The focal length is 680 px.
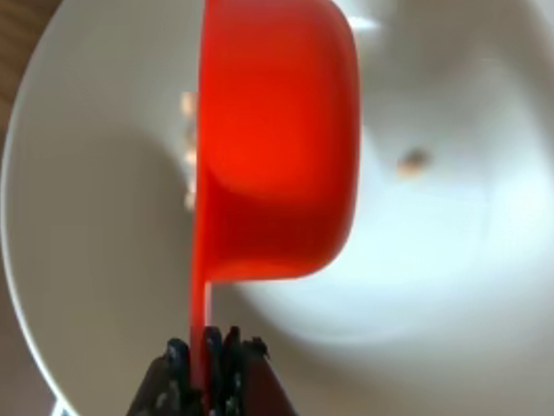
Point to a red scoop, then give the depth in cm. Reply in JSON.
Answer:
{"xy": [272, 130], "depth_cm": 10.5}

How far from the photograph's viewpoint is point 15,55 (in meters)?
0.333

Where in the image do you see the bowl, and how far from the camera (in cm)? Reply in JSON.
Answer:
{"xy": [532, 105], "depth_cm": 19.4}

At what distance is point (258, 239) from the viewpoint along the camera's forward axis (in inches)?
4.14

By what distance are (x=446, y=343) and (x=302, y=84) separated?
0.121 m

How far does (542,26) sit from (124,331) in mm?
141

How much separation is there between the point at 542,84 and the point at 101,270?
0.452 ft

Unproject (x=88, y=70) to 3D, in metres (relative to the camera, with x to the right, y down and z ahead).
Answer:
(-0.060, -0.044, 0.208)

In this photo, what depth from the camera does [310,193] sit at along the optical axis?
107mm

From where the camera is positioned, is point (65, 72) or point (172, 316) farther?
point (172, 316)

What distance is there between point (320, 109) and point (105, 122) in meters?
0.130

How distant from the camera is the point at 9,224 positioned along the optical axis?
19.3 cm

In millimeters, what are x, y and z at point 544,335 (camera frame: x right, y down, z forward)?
(62, 30, 171)

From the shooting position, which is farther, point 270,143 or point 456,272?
point 456,272

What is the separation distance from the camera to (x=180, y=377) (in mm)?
91

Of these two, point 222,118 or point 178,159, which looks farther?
point 178,159

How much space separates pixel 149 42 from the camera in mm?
216

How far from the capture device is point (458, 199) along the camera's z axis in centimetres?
21.0

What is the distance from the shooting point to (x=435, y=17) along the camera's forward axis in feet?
0.664
